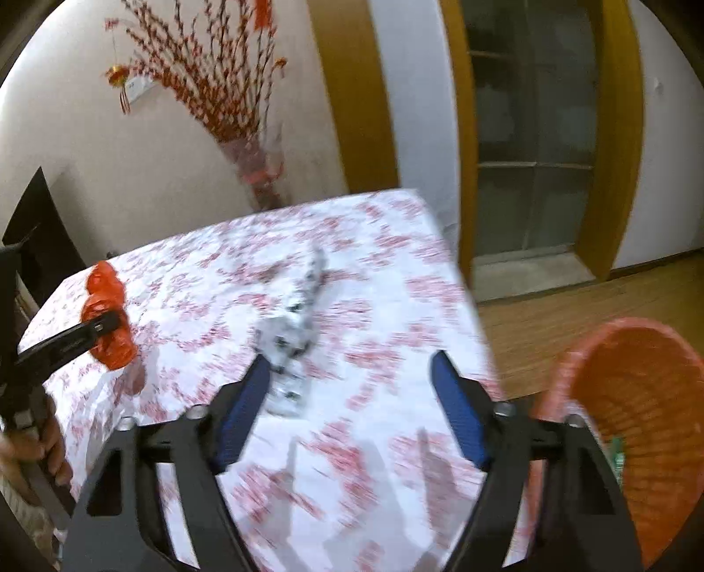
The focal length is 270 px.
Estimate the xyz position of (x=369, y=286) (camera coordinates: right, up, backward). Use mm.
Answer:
(17, 0, -254)

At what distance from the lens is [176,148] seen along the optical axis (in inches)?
26.79

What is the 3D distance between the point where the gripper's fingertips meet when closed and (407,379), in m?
0.065

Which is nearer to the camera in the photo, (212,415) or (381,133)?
(212,415)

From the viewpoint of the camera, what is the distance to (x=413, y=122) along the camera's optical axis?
66.7 cm

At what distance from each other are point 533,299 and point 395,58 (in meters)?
1.177

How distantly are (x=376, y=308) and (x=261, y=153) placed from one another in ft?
1.279

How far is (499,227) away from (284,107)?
3.715ft

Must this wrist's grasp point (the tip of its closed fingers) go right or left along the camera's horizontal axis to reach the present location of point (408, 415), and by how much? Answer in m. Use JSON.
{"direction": "right", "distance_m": 0.035}

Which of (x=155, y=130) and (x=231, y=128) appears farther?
(x=155, y=130)

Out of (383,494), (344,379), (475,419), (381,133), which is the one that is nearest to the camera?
(475,419)

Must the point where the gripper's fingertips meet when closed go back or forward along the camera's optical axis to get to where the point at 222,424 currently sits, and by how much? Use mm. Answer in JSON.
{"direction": "back", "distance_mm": 62}

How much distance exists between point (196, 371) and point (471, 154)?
86.2 cm

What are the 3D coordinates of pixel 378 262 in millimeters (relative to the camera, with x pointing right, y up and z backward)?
(28, 24, -280)

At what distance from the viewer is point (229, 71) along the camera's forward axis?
1.050ft

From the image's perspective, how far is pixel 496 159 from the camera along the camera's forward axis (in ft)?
3.236

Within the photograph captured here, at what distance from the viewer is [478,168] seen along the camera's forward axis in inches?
40.18

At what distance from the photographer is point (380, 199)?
0.404 meters

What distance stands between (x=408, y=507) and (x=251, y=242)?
1.191 ft

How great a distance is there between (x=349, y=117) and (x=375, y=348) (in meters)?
0.687

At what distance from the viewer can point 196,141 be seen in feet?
2.226

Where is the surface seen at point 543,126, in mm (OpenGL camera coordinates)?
(878, 731, -841)

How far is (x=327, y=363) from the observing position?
7.72 inches

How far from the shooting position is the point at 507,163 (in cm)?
99.2

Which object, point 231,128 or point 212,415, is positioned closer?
point 212,415

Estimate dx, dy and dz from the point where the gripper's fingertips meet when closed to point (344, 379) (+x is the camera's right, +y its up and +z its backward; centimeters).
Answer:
(-0.6, -2.9, -5.5)

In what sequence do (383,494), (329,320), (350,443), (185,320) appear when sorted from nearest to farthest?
(383,494), (350,443), (329,320), (185,320)
